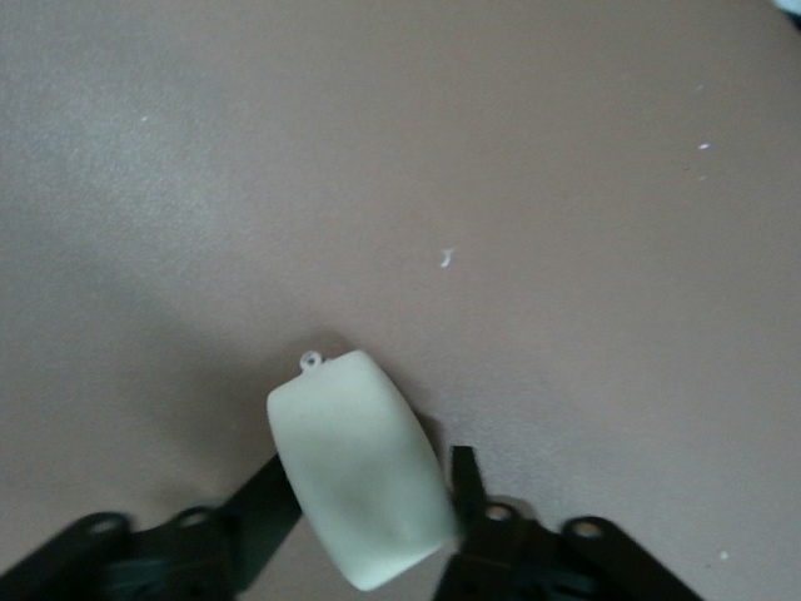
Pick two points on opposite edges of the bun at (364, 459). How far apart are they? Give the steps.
True span ≈ 3.8 cm
Endpoints: (297, 498), (421, 427)
Apparent span = √((421 − 297)² + (498 − 427)²) = 143 px
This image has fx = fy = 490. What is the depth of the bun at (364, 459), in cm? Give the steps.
Depth = focal length × true span ÷ apparent span = 490 × 3.8 ÷ 143 = 13.0 cm
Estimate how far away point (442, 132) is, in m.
0.16
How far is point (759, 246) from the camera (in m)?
0.19
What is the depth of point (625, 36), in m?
0.18
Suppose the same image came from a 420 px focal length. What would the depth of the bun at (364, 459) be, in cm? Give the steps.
Depth = focal length × true span ÷ apparent span = 420 × 3.8 ÷ 143 = 11.2 cm
